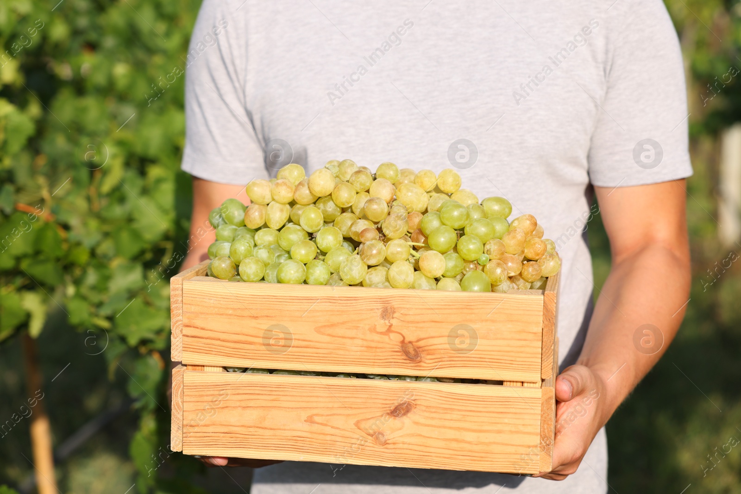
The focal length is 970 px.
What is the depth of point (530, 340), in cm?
91.1
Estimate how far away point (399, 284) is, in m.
0.934
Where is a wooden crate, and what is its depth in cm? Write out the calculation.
Location: (369, 350)
Edges: (173, 359), (553, 386)
Span in the image = √((553 - 173)² + (386 - 359)²) = 381 px
Actual span ≈ 37.0 cm
Distance from the camera = focal length × actual span / span in the image = 970 × 37.0 / 381 = 94.2 cm
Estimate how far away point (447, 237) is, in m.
0.945
